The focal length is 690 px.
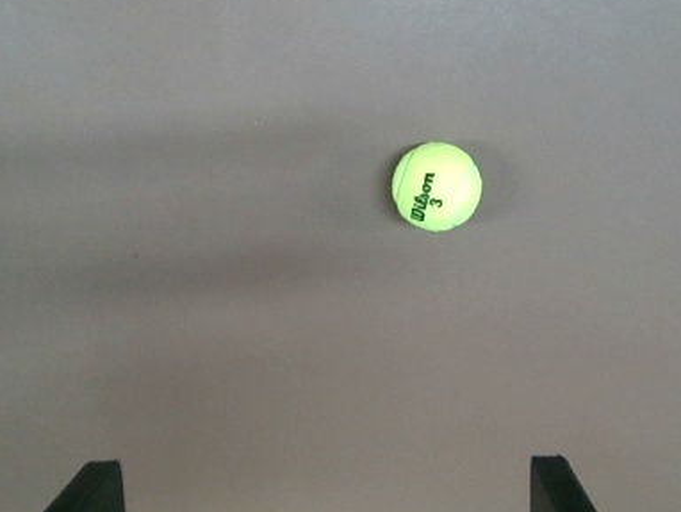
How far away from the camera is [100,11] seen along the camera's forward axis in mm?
534

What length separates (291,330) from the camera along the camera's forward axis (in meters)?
0.611

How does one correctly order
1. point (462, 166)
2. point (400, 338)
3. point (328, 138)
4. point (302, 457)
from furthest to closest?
point (302, 457)
point (400, 338)
point (328, 138)
point (462, 166)

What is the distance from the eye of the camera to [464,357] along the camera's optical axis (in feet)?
2.008

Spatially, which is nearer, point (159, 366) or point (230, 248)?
point (230, 248)

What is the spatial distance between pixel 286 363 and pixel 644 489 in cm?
35.8

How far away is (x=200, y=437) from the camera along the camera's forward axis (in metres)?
0.649

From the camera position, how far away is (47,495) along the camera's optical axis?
676 mm

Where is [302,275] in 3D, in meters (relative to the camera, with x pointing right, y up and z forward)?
(-0.032, -0.016, 0.595)

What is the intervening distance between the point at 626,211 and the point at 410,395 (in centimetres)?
24.6

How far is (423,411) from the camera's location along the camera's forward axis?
0.630 m

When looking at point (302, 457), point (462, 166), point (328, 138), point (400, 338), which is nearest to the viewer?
point (462, 166)

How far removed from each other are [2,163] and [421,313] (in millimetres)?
372

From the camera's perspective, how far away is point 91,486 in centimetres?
14.1

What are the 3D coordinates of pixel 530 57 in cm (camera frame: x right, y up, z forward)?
(15.0, 15.6, 52.8)

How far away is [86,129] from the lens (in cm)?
56.3

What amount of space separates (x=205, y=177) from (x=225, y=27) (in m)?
0.121

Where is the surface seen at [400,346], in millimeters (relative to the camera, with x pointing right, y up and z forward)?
(53, -79, 611)

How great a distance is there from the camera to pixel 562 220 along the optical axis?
0.568 metres

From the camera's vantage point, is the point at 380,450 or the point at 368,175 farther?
the point at 380,450

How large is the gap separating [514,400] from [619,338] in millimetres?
108

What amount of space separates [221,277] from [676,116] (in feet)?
1.307

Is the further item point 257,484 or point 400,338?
point 257,484
